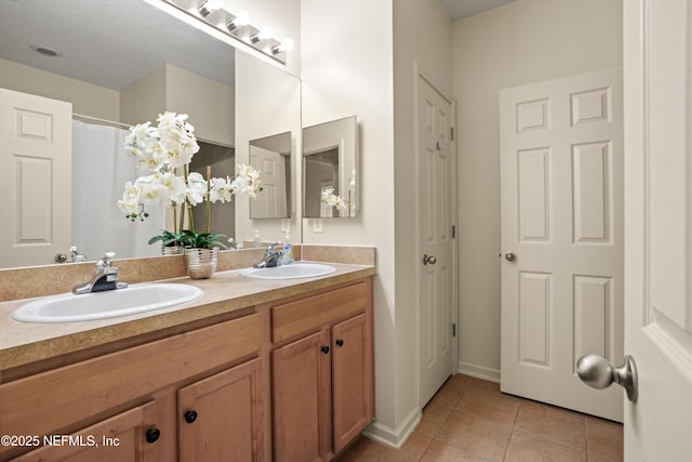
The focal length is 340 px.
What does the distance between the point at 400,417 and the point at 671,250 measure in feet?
5.83

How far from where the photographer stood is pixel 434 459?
1.65 meters

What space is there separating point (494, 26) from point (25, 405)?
3.07 m

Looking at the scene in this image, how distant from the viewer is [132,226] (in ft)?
4.50

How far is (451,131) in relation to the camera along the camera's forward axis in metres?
2.54

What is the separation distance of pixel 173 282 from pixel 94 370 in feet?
2.14

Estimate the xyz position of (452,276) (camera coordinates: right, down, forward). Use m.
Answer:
(0.80, 0.34, 2.55)

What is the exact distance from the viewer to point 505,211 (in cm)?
224

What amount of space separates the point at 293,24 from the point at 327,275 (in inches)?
64.4

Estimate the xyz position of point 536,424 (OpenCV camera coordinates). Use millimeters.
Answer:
(1071, 1087, 1908)

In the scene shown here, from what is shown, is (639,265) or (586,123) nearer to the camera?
(639,265)

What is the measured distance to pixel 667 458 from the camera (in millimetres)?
328

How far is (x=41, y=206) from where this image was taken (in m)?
1.16

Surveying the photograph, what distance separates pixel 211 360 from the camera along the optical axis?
3.38 ft

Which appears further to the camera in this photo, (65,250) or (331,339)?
(331,339)

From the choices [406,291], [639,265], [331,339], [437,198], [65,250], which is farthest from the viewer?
[437,198]

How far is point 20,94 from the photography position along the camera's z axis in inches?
44.2

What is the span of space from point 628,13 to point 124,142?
1564 millimetres

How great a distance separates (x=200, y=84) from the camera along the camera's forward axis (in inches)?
67.1

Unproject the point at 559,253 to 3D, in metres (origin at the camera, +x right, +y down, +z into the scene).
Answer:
(1.30, 0.14, 2.07)

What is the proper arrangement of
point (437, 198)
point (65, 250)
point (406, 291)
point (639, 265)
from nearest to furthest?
1. point (639, 265)
2. point (65, 250)
3. point (406, 291)
4. point (437, 198)

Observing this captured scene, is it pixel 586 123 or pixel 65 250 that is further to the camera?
pixel 586 123

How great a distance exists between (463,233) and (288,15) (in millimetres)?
1917
